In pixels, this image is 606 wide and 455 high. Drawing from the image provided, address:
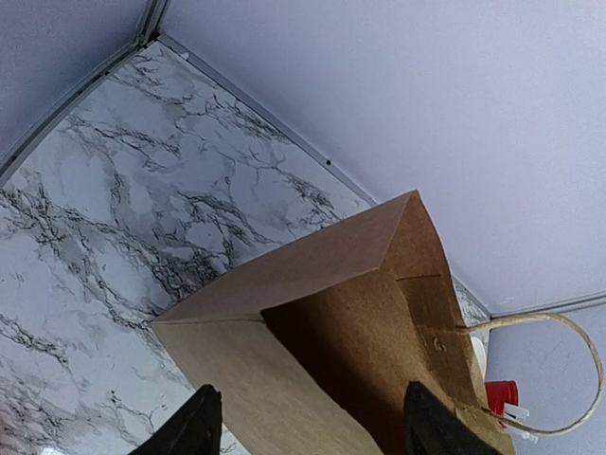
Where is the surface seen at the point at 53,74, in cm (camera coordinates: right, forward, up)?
(-35.2, 30.5, 21.9)

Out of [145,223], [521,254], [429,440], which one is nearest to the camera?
[429,440]

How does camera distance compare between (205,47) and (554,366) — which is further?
(554,366)

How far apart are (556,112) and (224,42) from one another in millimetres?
553

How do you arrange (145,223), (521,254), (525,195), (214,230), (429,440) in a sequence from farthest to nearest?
(521,254) → (525,195) → (214,230) → (145,223) → (429,440)

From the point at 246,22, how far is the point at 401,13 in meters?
0.239

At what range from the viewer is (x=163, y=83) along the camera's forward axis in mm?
431

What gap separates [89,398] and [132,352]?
79 millimetres

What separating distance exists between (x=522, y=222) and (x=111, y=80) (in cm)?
79.7

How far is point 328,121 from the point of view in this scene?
54.7 cm

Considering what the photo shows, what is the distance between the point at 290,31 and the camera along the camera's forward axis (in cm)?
42.3

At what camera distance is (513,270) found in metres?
0.700

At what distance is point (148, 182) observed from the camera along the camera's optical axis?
1.259 feet

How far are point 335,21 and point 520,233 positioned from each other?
561 mm

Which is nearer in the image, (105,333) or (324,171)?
(105,333)

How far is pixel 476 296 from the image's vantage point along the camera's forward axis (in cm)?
84.5

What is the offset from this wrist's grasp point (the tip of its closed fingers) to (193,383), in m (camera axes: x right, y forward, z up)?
(-0.134, 0.232, -0.119)

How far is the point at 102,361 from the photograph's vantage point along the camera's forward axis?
29.1cm

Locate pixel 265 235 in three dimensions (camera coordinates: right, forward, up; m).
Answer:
(-0.064, 0.474, -0.003)

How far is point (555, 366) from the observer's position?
0.663m

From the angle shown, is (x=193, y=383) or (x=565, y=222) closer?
(x=193, y=383)

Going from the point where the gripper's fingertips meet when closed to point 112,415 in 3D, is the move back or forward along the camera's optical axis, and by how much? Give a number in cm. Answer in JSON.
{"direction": "forward", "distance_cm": 18.3}

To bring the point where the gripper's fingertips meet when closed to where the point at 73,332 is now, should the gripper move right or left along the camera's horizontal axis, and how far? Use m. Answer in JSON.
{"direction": "left", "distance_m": 0.265}

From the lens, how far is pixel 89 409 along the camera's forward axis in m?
0.263

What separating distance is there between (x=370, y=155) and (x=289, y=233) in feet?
0.726

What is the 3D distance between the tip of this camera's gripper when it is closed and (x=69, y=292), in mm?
337

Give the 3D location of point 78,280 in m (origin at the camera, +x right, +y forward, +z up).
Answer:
(-0.265, 0.300, -0.053)
